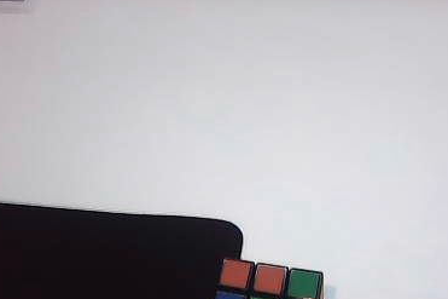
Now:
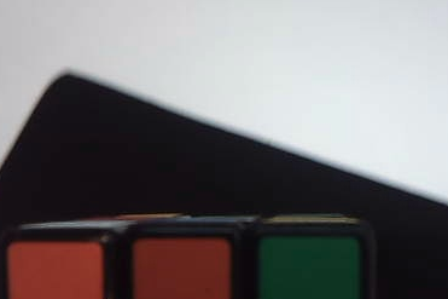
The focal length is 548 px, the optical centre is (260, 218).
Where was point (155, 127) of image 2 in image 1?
out of view
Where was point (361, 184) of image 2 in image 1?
[40, 213]
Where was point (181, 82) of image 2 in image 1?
out of view
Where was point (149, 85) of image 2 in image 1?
out of view
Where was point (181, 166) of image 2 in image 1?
out of view
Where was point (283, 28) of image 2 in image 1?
out of view
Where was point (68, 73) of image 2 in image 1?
out of view
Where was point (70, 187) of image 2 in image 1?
out of view
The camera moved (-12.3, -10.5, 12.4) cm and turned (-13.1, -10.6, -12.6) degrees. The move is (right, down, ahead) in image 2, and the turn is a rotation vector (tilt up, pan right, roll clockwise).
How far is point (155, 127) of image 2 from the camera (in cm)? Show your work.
Same point in image 1: out of view, so can't triangulate
Depth by eye ≈ 32.0 cm
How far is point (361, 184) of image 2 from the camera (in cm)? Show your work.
Same point in image 1: (40, 213)
Lens distortion: small
Corrected for the turn = (40, 213) rotated by (13.1, 10.6, 12.6) degrees = (164, 53)
Parallax in x = 164 - 361 = -197 px
Pixels from centre = 164 - 260 = -96 px
Depth = (focal length × move right - pixels from centre × move ahead) / parallax = (548 × (-12.3) - (-96) × 12.4) / (-197) = (-6740.4 - (-1190.4)) / (-197) = -5550 / (-197) = 28.2 cm
